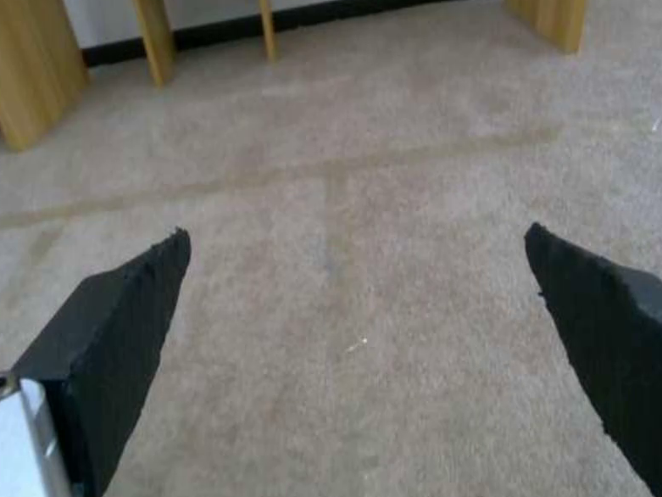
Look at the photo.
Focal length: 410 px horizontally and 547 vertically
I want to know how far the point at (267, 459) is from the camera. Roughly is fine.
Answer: 43 centimeters.
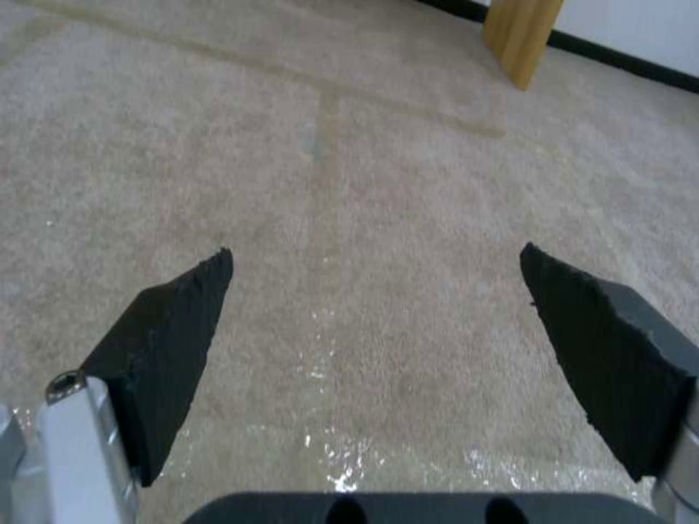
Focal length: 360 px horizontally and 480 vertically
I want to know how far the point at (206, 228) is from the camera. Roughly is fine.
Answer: 46 centimeters.
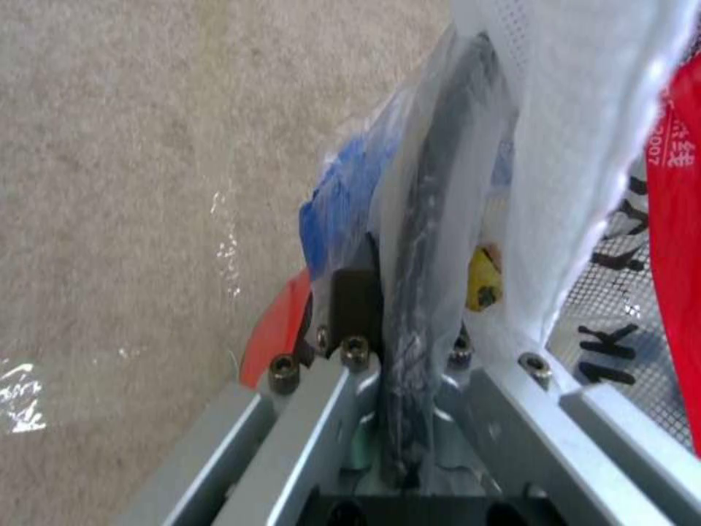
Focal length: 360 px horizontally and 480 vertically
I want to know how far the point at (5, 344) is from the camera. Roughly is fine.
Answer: 28 centimeters.
